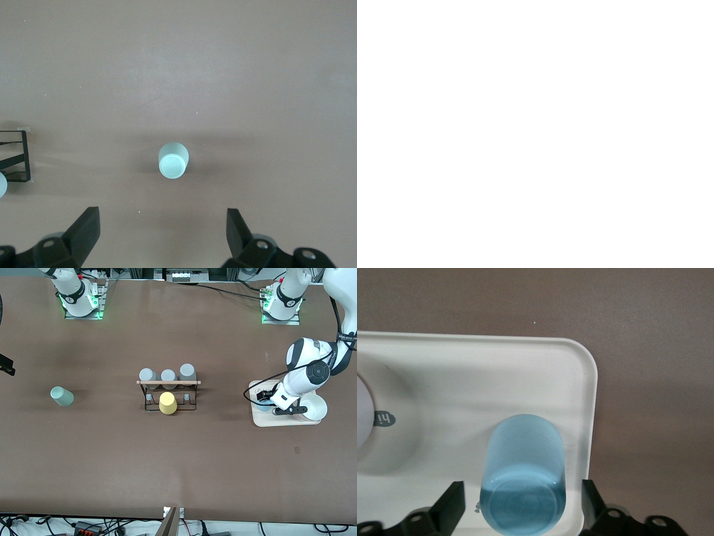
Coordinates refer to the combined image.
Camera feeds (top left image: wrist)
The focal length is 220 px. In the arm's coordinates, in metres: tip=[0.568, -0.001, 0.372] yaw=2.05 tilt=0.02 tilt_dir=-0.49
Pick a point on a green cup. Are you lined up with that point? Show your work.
Green cup: pixel (172, 160)
Where the gripper would land: (176, 139)
Gap right in the image ~ -0.007 m
Gap up in the image ~ -0.033 m
Image right, in the arm's axes = (cos(yaw), sin(yaw)) = (cos(2.05), sin(2.05)) = (-0.461, 0.887)
Image up, in the arm's axes = (-sin(yaw), cos(yaw)) = (-0.887, -0.461)
Move = gap right * image right + gap up * image up = -0.007 * (-0.461, 0.887) + (-0.033) * (-0.887, -0.461) = (0.032, 0.009) m
New position = tip + move = (0.568, -0.001) + (0.032, 0.009) = (0.600, 0.008) m
Length of the move = sqrt(0.032**2 + 0.009**2) = 0.033 m
Lined up (within 0.02 m)? 0.033 >= 0.02, so no
